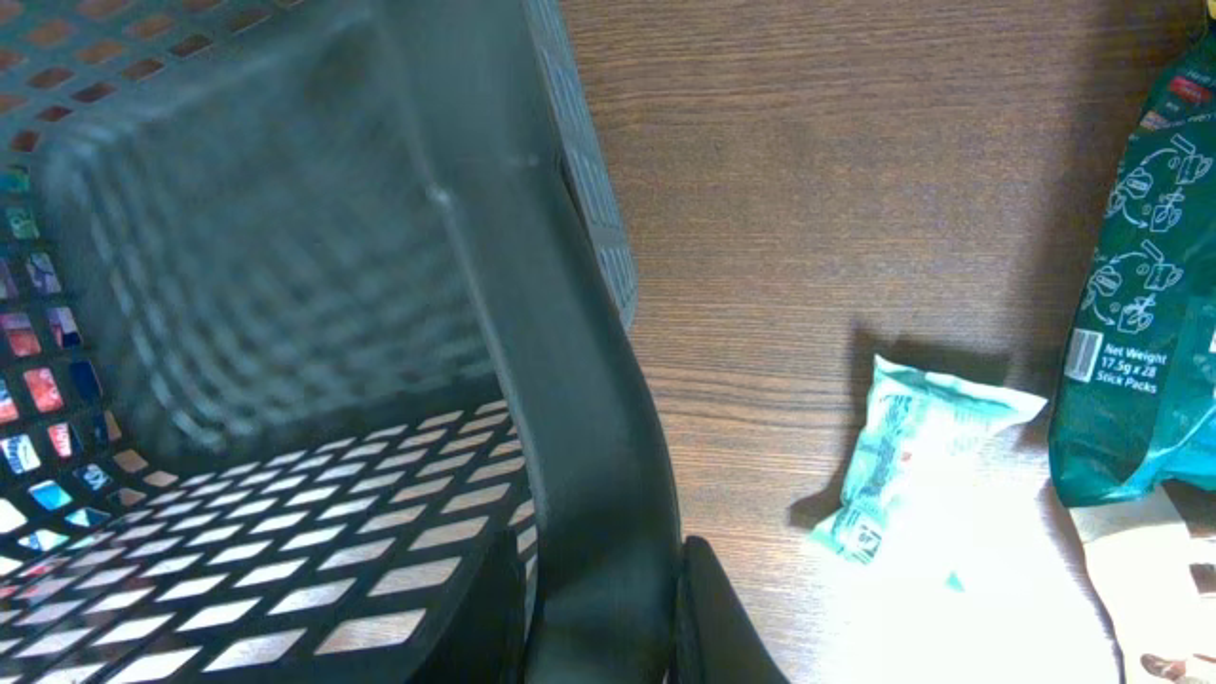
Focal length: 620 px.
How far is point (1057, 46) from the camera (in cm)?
29.1
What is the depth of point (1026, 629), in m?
0.342
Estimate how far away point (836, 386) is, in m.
0.342
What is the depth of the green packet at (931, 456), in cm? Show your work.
True span ≈ 10.5 cm
Edge pixels: (894, 562), (960, 378)
Span in pixels = √((960 - 894)² + (562 - 378)²) = 195 px
Distance from the camera = focal length · true span / span in pixels = 620 · 10.5 / 195 = 33.4 cm
